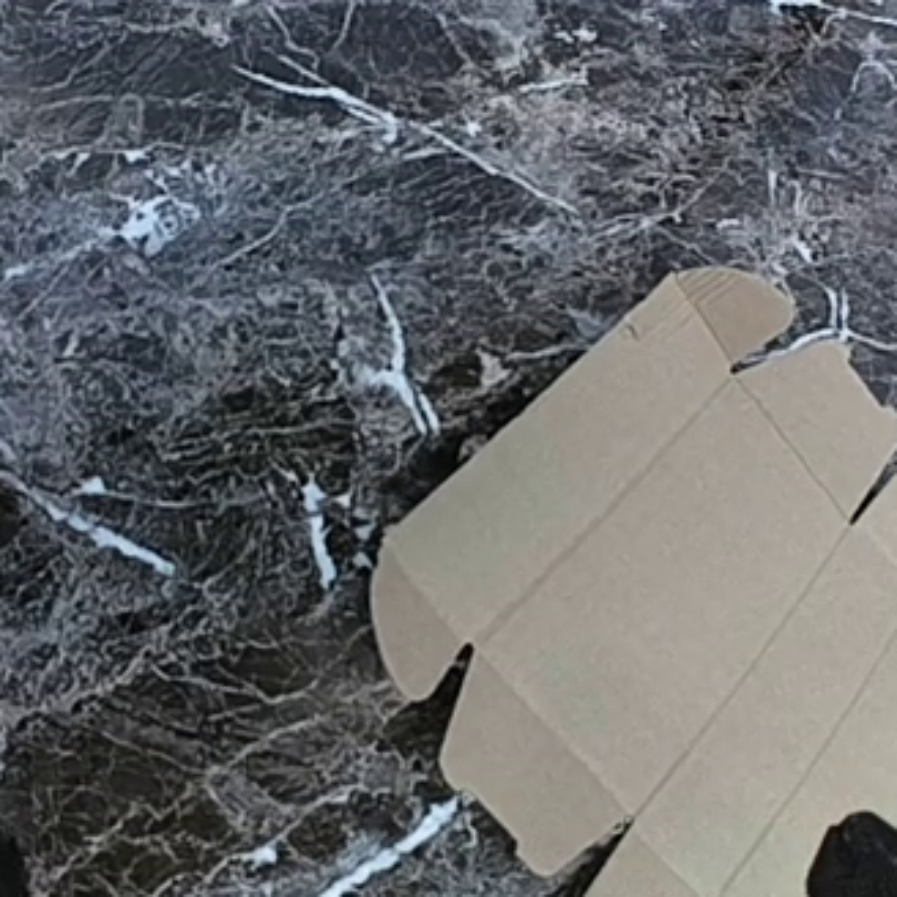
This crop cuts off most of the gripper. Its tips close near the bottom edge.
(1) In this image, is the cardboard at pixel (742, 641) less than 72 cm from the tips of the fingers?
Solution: Yes
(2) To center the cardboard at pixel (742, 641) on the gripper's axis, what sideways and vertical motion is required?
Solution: 12.9 cm to the right, 14.7 cm down
